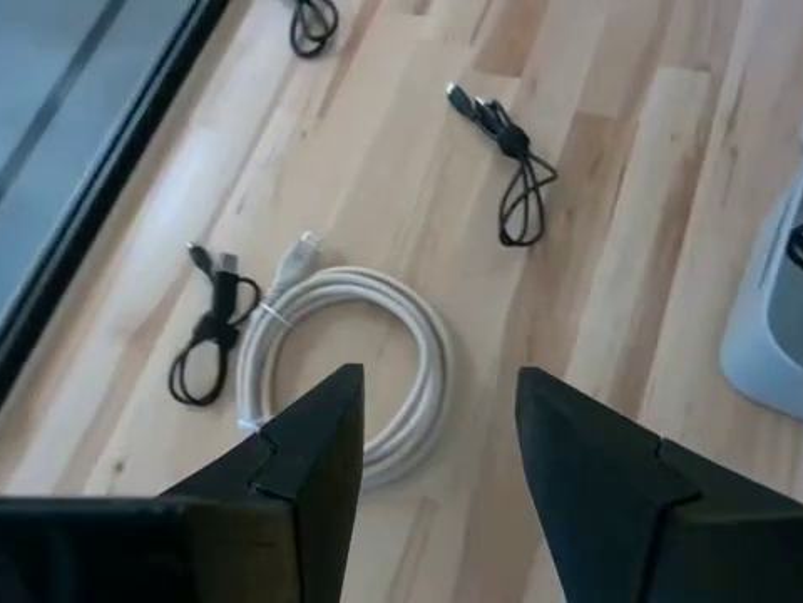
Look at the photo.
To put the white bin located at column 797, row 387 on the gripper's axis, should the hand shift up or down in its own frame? down
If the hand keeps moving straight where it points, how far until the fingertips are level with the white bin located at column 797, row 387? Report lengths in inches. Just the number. 4.8
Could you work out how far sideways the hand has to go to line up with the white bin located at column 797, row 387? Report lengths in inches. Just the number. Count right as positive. +6.9
